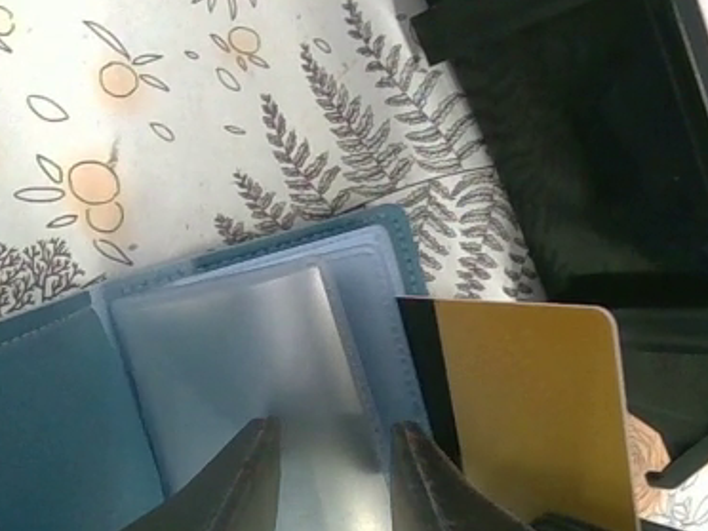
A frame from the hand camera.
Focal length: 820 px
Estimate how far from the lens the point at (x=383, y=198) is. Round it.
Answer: 22 centimetres, roughly.
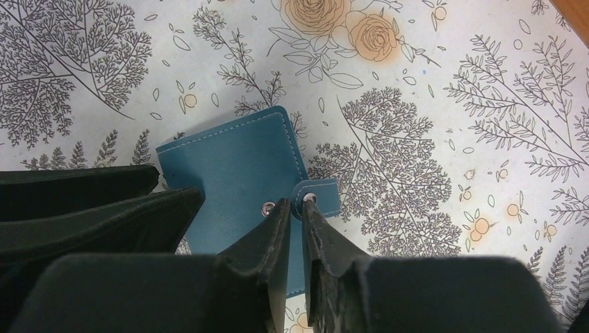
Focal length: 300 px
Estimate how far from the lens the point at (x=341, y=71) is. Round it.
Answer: 18 centimetres, roughly.
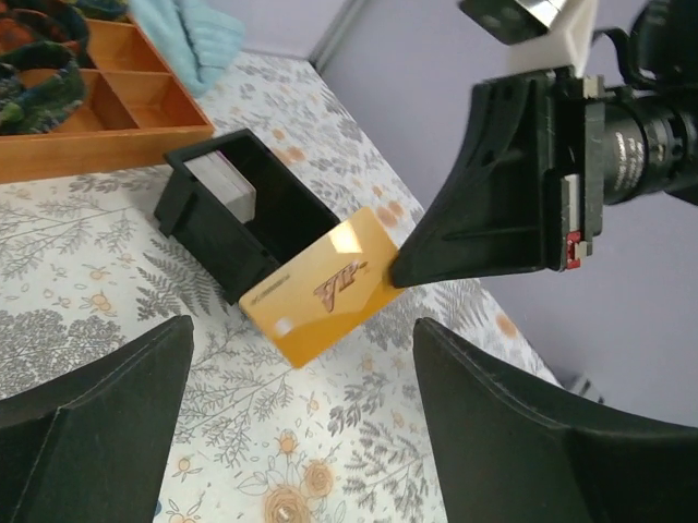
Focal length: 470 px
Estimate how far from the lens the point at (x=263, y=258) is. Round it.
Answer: 39 centimetres, roughly.
